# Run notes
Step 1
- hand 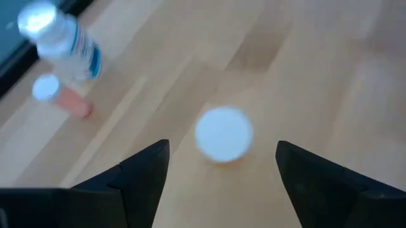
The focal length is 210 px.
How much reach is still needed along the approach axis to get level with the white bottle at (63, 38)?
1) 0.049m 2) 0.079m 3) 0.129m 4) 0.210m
3)

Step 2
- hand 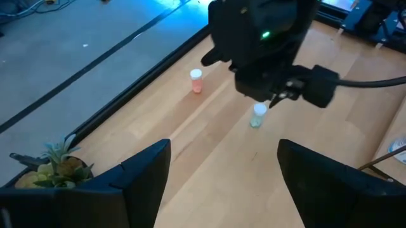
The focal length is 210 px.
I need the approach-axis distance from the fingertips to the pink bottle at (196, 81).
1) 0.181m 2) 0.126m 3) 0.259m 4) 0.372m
4)

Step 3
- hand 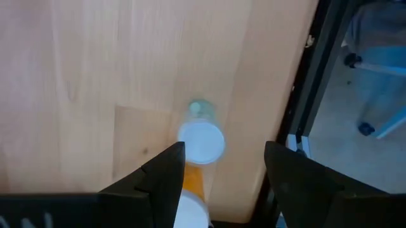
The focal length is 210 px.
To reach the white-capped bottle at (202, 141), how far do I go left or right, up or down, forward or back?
0.011m left / 0.001m up / 0.010m forward

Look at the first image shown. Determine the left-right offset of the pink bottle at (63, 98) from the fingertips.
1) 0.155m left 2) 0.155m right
1)

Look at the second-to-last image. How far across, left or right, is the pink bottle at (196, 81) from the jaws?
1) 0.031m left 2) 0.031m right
1)

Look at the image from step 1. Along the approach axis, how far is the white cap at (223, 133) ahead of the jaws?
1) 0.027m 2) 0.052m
2)

